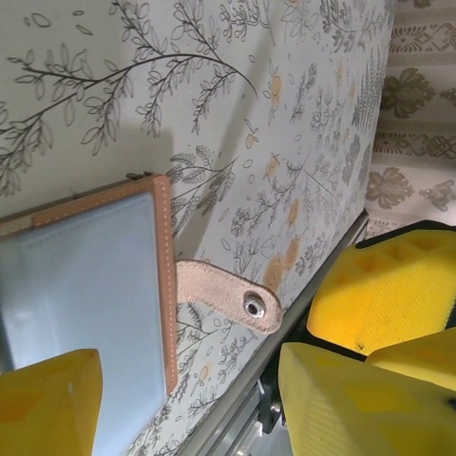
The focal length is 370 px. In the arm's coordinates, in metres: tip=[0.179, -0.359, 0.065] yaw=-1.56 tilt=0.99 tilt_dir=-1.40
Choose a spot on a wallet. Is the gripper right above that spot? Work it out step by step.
Wallet: at (65, 275)
Going straight down, the gripper lands at: (85, 319)
Offset right in the image ≈ -0.006 m
Offset up in the image ≈ 0.017 m
Image right, in the arm's axes = (cos(yaw), sin(yaw)) = (cos(-1.56), sin(-1.56)) = (0.011, -1.000)
Image up, in the arm's axes = (-sin(yaw), cos(yaw)) = (1.000, 0.011)
Move = offset right × image right + offset up × image up = -0.006 × (0.011, -1.000) + 0.017 × (1.000, 0.011) = (0.017, 0.006) m
New position = tip + move = (0.179, -0.359) + (0.017, 0.006) = (0.196, -0.353) m
Length of the move = √(0.017² + 0.006²) = 0.018 m
Lined up (within 0.02 m)? 0.018 < 0.02, so yes
